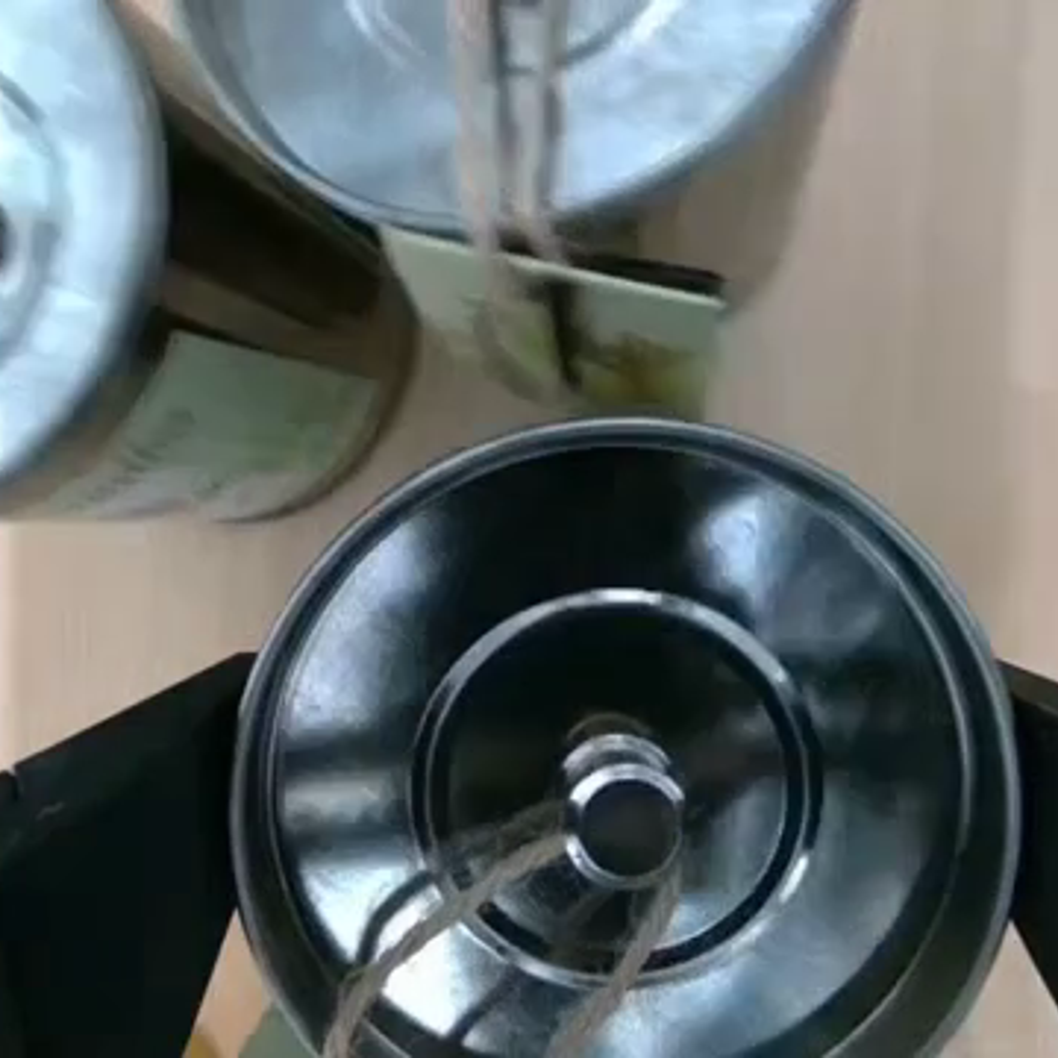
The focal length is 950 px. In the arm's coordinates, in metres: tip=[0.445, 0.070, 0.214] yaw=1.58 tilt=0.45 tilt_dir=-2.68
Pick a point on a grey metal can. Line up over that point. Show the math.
Grey metal can: pixel (139, 362)
Spot straight below the gripper: (616, 703)
Offset right in the picture ≈ -0.059 m
Offset up in the picture ≈ 0.042 m
Picture right, in the arm's axes = (cos(yaw), sin(yaw)) = (cos(1.58), sin(1.58)) = (-0.009, 1.000)
Picture up, in the arm's axes = (-sin(yaw), cos(yaw)) = (-1.000, -0.009)
Move = offset right × picture right + offset up × picture up = -0.059 × (-0.009, 1.000) + 0.042 × (-1.000, -0.009) = (-0.041, -0.059) m
Target = tip + move = (0.445, 0.070) + (-0.041, -0.059) = (0.404, 0.011) m
Distance to move = √((-0.041)² + (-0.059)²) = 0.072 m
Lined up before moving (within 0.02 m)? 0.072 ≥ 0.02, so no
